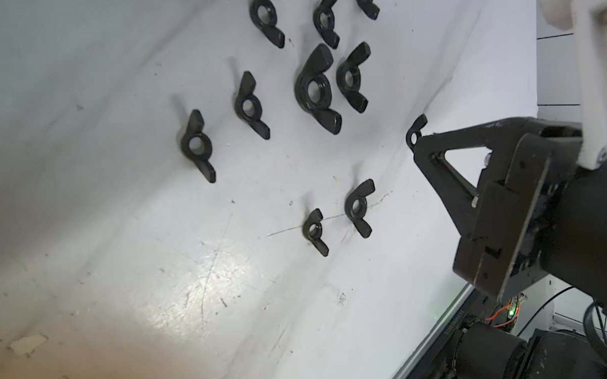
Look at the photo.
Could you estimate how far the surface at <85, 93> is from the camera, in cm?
The depth is 14.1 cm.

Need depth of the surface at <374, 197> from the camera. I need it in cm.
The camera is 23.6 cm from the surface at <374, 197>.

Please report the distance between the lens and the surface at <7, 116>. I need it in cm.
Estimated at 13.1 cm.

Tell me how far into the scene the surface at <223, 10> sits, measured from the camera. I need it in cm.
It's about 16.4 cm away.

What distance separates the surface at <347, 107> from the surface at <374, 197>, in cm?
Around 6.2 cm, point to point.

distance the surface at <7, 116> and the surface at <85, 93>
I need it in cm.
Approximately 2.2 cm.

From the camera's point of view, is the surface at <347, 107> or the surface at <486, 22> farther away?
The farther one is the surface at <486, 22>.

